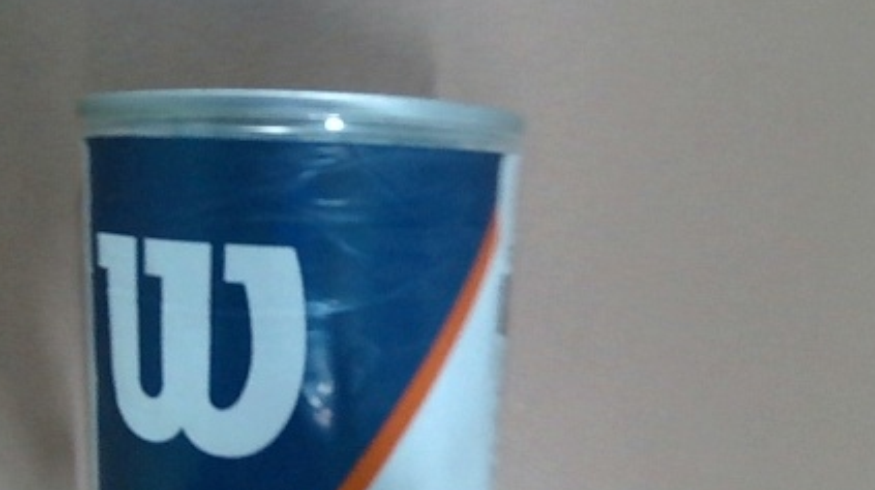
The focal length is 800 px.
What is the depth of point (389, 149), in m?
0.110
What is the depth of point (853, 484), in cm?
22.7
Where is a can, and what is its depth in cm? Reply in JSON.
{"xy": [303, 249], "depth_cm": 10.9}
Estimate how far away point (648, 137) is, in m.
0.195
